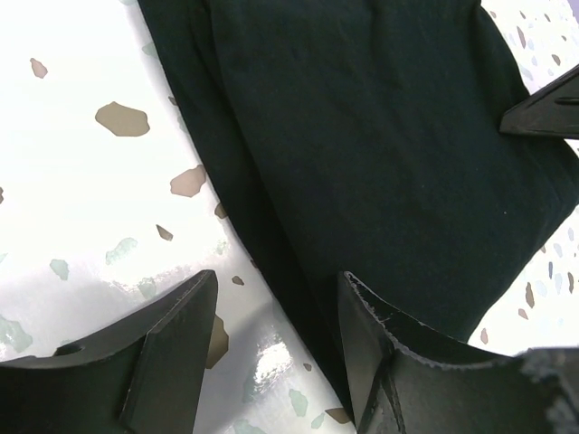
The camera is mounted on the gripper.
1. farther from camera: the spot at (x=103, y=278) or the spot at (x=188, y=74)?
[A] the spot at (x=188, y=74) [B] the spot at (x=103, y=278)
A
2. What's farther from the viewpoint: the spot at (x=156, y=403) or the spot at (x=81, y=212)?
[A] the spot at (x=156, y=403) [B] the spot at (x=81, y=212)
B
3. Which is at less depth: the spot at (x=406, y=402) or the spot at (x=84, y=34)?
[A] the spot at (x=84, y=34) [B] the spot at (x=406, y=402)
B
4. Guess how far the spot at (x=182, y=96) is from the lens.
[A] 16.5 cm [B] 7.6 cm
A
5. Let me check the distance from the spot at (x=156, y=403) to the spot at (x=84, y=34).
[A] 5.8 cm [B] 9.4 cm [C] 15.4 cm
C
6. Work out how far the spot at (x=81, y=212) is from the spot at (x=103, y=278).
[A] 2.8 cm [B] 0.6 cm [C] 6.0 cm [D] 1.3 cm
A
